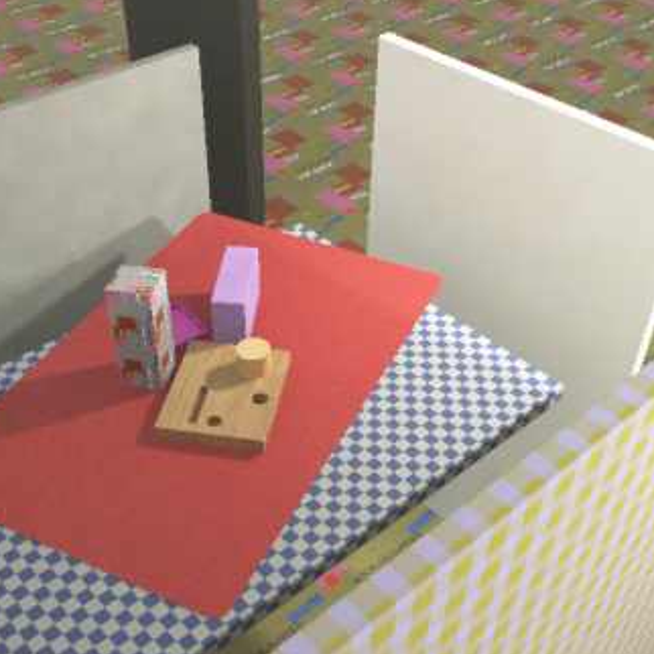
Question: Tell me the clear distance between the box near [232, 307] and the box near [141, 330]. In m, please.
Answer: 0.058

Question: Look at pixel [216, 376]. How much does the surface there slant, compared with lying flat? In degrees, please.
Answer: 1

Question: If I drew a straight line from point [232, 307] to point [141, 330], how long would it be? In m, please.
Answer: 0.133

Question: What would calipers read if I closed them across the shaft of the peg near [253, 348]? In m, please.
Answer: 0.043

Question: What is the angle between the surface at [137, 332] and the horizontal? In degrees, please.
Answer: 90

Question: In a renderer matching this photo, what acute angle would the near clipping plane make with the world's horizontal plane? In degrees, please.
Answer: 51

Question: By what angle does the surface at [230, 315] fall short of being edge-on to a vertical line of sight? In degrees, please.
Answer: 0

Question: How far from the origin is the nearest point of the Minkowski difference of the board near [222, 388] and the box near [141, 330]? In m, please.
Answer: 0.012

